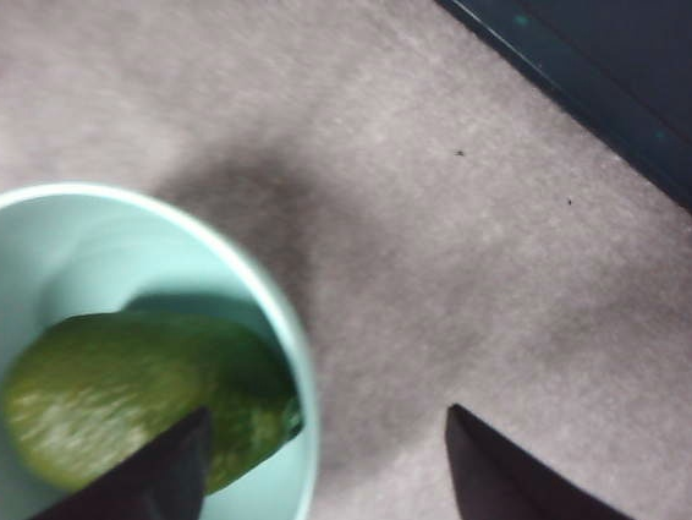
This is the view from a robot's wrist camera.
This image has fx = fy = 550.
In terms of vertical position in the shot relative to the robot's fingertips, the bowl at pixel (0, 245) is further up.
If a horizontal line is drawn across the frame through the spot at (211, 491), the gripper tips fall above it.
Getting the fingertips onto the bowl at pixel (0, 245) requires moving 87 millimeters to the left, 31 millimeters up and 37 millimeters forward.
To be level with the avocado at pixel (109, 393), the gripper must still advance 16 millimeters.
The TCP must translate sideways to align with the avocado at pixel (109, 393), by 55 millimeters to the left.
